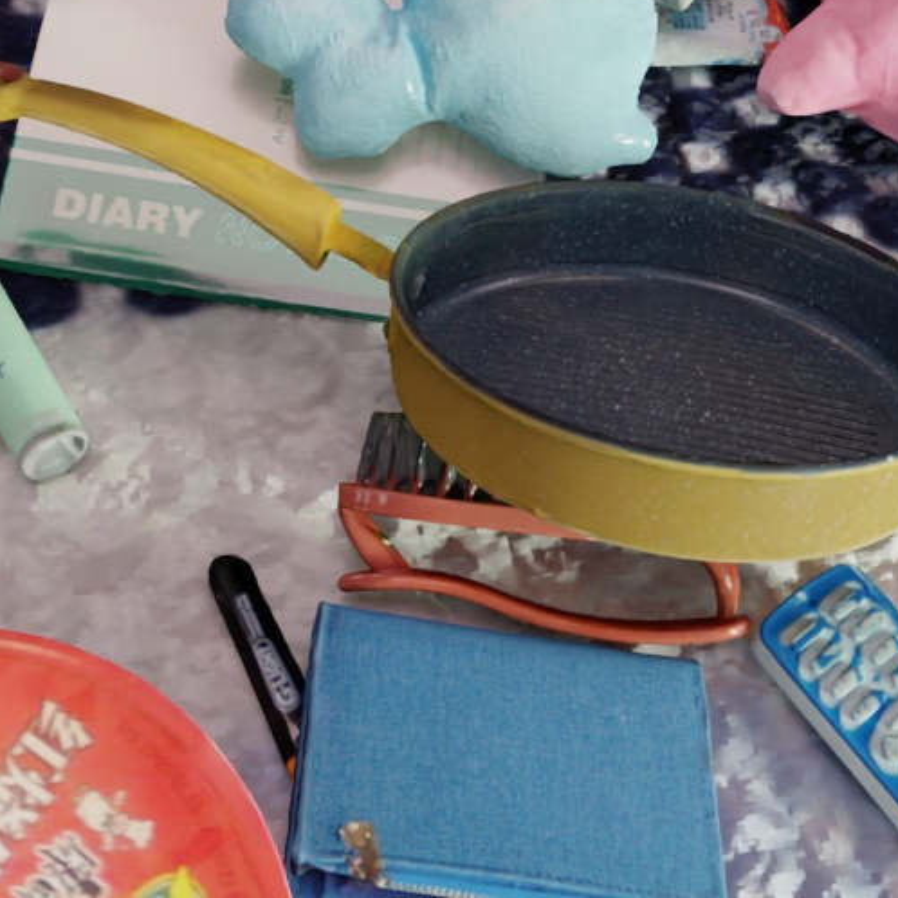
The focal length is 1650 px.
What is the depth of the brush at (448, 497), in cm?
56.3
